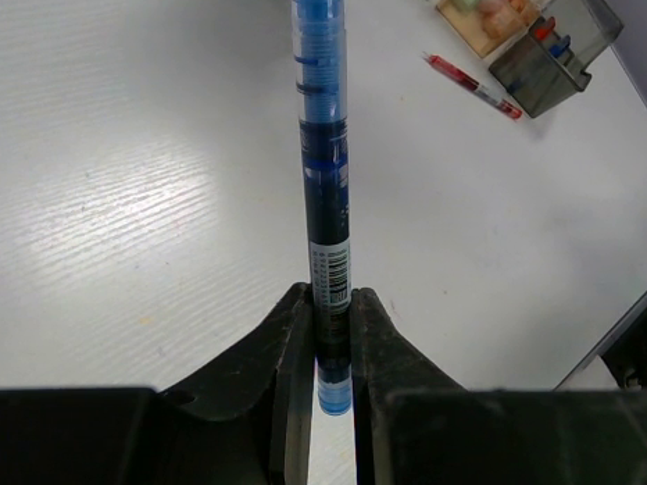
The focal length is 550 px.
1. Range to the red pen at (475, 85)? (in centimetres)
around 52.1 centimetres
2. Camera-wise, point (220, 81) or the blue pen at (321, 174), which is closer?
the blue pen at (321, 174)
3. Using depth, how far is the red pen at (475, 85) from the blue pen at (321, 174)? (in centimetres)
around 46.3 centimetres
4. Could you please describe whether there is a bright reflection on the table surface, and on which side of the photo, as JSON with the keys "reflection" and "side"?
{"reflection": true, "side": "left"}
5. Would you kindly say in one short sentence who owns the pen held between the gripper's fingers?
I'm sorry, but the photo can't tell me who owns that pen.
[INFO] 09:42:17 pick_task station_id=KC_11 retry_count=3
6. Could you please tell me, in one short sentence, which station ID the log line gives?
The station ID in the log line is KC_11.
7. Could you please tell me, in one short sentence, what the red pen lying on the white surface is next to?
The red pen is next to a grey see-through holder.
